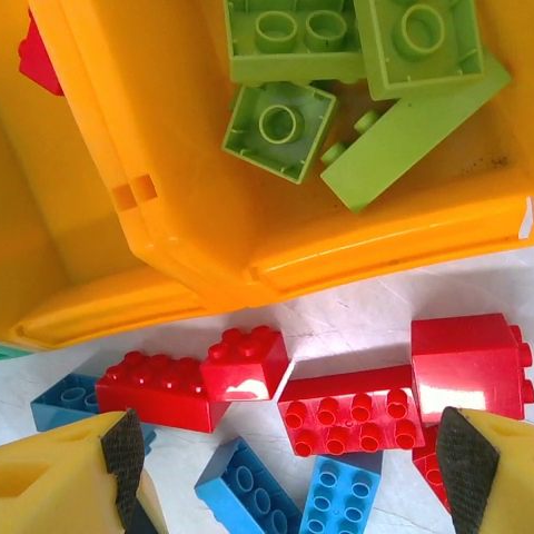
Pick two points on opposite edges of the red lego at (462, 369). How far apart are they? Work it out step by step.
Actual span ≈ 4.3 cm
Edge pixels: (414, 373), (531, 364)
Span in the image = sqrt((531 - 414)^2 + (373 - 364)^2) = 117 px
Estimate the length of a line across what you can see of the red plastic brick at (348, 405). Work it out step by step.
Actual span ≈ 3.5 cm
Edge pixels: (344, 374), (354, 450)
Span in the image = sqrt((354 - 344)^2 + (450 - 374)^2) = 77 px
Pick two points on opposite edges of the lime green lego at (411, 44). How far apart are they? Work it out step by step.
Actual span ≈ 3.3 cm
Edge pixels: (363, 50), (478, 36)
Span in the image = sqrt((478 - 363)^2 + (50 - 36)^2) = 116 px
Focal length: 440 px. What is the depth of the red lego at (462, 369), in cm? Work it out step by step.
Depth = focal length * actual span / span in the image = 440 * 4.3 / 117 = 16.2 cm
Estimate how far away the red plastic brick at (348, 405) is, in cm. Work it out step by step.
Depth = focal length * actual span / span in the image = 440 * 3.5 / 77 = 20.0 cm
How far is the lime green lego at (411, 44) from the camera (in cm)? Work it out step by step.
Depth = focal length * actual span / span in the image = 440 * 3.3 / 116 = 12.5 cm
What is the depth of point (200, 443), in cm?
25.5
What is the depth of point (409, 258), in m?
0.154
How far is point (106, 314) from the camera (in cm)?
19.2
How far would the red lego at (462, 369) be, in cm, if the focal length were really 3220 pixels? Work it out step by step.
Depth = focal length * actual span / span in the image = 3220 * 4.3 / 117 = 118.3 cm
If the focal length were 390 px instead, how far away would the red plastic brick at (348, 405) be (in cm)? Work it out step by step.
Depth = focal length * actual span / span in the image = 390 * 3.5 / 77 = 17.7 cm
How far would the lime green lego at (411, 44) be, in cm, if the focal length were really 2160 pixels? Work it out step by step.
Depth = focal length * actual span / span in the image = 2160 * 3.3 / 116 = 61.4 cm
